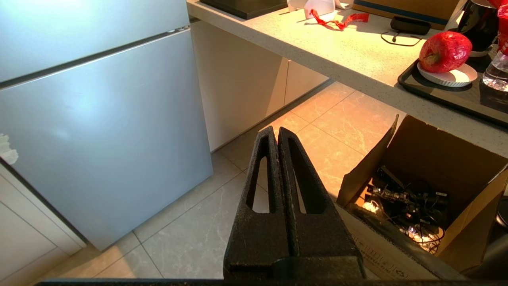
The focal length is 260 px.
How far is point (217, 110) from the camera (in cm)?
120.5
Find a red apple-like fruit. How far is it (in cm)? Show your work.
Position in the image: (445, 52)
Endpoints: (438, 33), (451, 69)
Size in the image = sqrt((451 - 438)^2 + (69 - 33)^2) = 38 px
Physical size: about 7.2 cm
Distance = focal length * physical size / size in the image = 260 * 7.2 / 38 = 49.3 cm
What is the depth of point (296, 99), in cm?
166.7
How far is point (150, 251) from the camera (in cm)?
106.0
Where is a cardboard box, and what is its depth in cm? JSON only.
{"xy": [426, 155], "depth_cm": 104.1}
